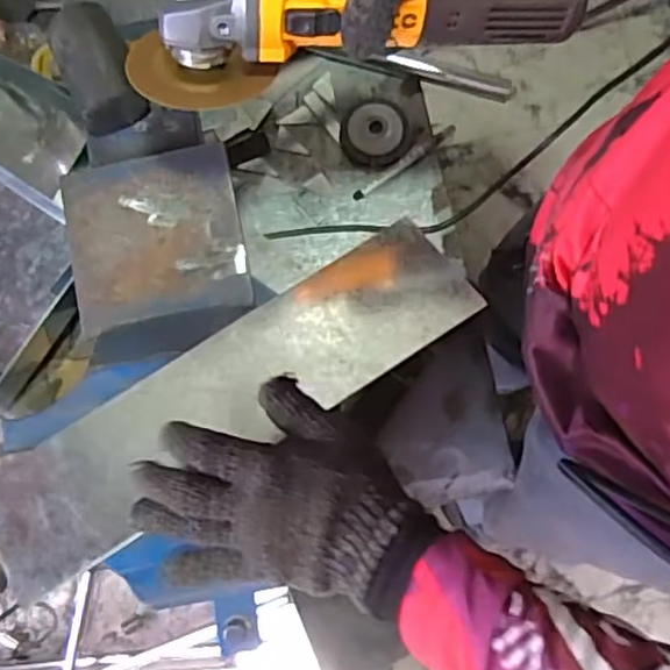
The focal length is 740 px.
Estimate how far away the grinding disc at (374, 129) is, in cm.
83.5
